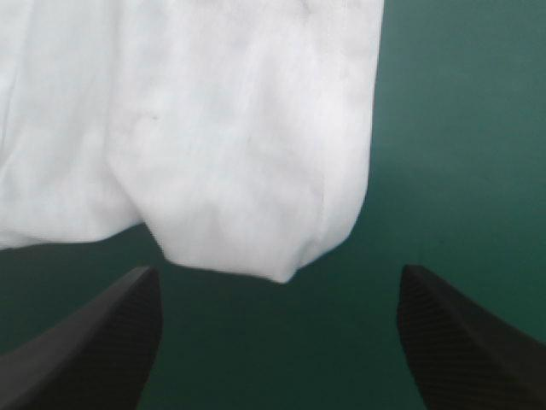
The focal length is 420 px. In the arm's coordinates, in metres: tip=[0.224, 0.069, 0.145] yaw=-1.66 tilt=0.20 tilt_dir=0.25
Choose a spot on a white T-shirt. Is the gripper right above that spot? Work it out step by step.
White T-shirt: pixel (209, 121)
Where the gripper would land: (284, 239)
Error right in the picture ~ -0.031 m
Error up in the picture ~ 0.048 m
Picture right, in the arm's axes = (cos(yaw), sin(yaw)) = (cos(-1.66), sin(-1.66)) = (-0.089, -0.996)
Picture up, in the arm's axes = (-sin(yaw), cos(yaw)) = (0.996, -0.089)
Move = error right * picture right + error up * picture up = -0.031 * (-0.089, -0.996) + 0.048 * (0.996, -0.089) = (0.051, 0.027) m
New position = tip + move = (0.224, 0.069) + (0.051, 0.027) = (0.275, 0.096) m
Length of the move = sqrt(0.051**2 + 0.027**2) = 0.058 m
Lined up (within 0.02 m)? 0.058 >= 0.02, so no
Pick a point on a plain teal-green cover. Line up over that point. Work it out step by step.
Plain teal-green cover: pixel (455, 204)
Where the gripper would land: (284, 239)
Error right in the picture ~ 0.072 m
Error up in the picture ~ 0.015 m
Picture right, in the arm's axes = (cos(yaw), sin(yaw)) = (cos(-1.66), sin(-1.66)) = (-0.089, -0.996)
Picture up, in the arm's axes = (-sin(yaw), cos(yaw)) = (0.996, -0.089)
Move = error right * picture right + error up * picture up = 0.072 * (-0.089, -0.996) + 0.015 * (0.996, -0.089) = (0.009, -0.073) m
New position = tip + move = (0.224, 0.069) + (0.009, -0.073) = (0.233, -0.004) m
Length of the move = sqrt(0.009**2 + (-0.073)**2) = 0.074 m
Lined up before the move (within 0.02 m)? 0.074 >= 0.02, so no
